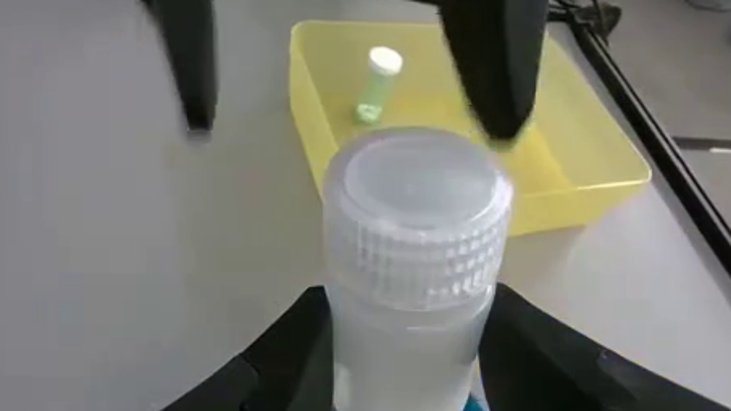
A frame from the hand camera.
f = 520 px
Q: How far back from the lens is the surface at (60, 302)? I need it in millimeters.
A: About 294 mm.
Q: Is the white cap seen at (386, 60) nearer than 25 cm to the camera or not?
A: Nope.
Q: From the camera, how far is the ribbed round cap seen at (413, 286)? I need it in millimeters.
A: About 82 mm.
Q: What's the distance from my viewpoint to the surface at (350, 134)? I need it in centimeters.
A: About 43.7 cm.
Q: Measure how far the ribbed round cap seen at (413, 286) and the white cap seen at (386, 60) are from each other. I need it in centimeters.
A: About 35.3 cm.
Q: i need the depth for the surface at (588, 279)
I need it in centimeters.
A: About 40.7 cm.
